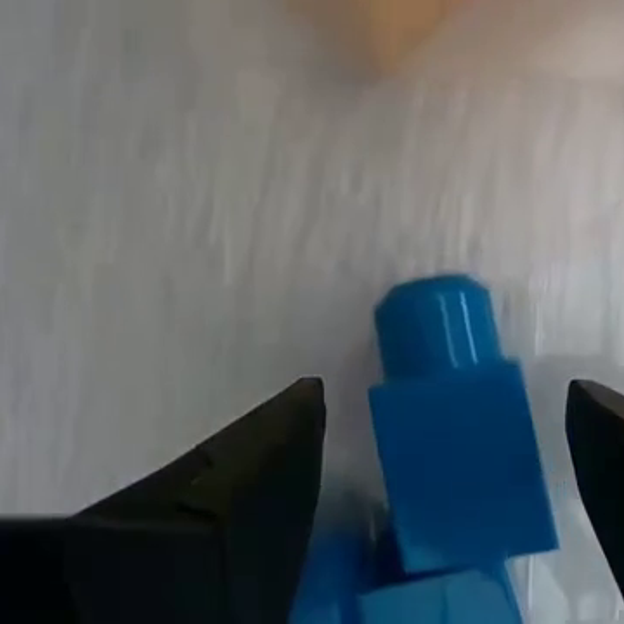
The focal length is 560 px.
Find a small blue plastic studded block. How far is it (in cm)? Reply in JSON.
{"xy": [449, 404], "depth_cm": 11.5}
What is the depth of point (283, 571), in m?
0.078
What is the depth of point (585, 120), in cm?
14.4
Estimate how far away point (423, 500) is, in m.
0.114
